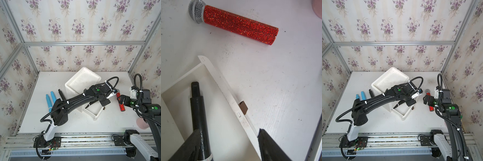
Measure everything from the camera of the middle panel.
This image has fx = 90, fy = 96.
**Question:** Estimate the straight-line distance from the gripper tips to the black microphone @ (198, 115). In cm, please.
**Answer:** Approx. 15.0 centimeters

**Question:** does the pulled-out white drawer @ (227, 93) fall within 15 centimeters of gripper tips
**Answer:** Yes

